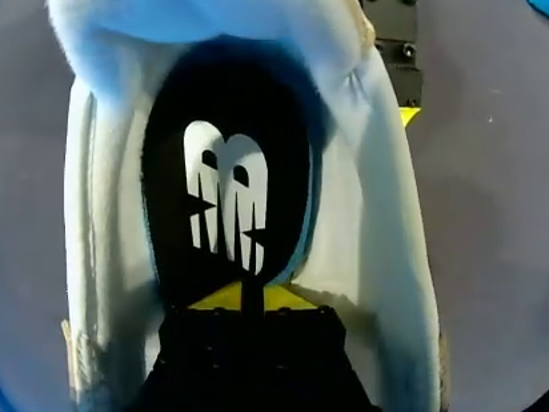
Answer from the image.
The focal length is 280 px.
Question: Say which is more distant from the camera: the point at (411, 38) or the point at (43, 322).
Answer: The point at (43, 322)

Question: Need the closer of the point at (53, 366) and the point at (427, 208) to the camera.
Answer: The point at (427, 208)

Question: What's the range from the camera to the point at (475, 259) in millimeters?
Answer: 132 millimeters

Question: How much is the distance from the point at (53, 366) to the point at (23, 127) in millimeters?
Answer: 197 millimeters

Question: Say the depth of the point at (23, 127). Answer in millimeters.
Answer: 138 millimeters

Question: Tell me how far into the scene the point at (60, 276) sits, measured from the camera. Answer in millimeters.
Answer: 145 millimeters

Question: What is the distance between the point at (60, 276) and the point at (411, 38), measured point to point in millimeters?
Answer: 228 millimeters

